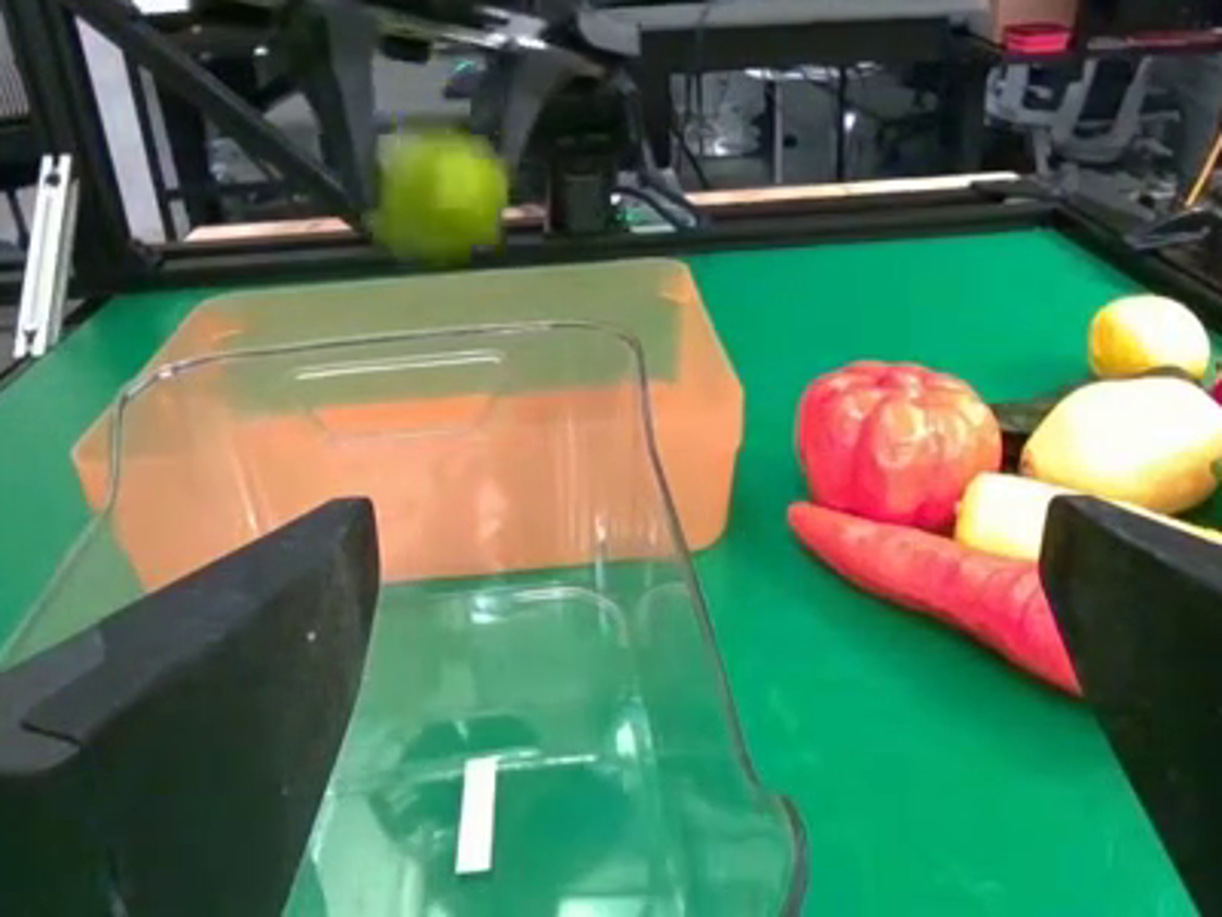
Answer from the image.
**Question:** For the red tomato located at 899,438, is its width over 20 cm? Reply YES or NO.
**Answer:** NO.

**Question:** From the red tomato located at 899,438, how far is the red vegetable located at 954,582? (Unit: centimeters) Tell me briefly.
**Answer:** I'd say 6.2 cm.

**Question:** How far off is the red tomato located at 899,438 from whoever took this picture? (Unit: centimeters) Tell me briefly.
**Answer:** 37.8 cm.

